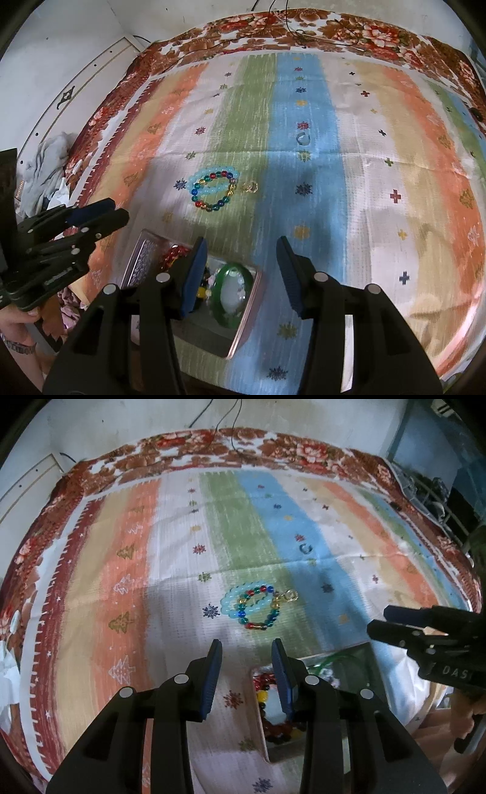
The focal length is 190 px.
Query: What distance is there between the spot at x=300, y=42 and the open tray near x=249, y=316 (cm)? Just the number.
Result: 73.9
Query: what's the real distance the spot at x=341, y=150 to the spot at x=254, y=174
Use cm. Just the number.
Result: 14.1
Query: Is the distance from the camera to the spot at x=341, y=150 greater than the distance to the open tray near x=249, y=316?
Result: Yes
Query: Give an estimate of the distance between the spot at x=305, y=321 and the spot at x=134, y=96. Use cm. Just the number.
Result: 80.2
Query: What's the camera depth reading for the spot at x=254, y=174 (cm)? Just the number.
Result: 26.9
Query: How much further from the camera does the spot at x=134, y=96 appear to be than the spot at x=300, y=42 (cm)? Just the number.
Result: 8.6
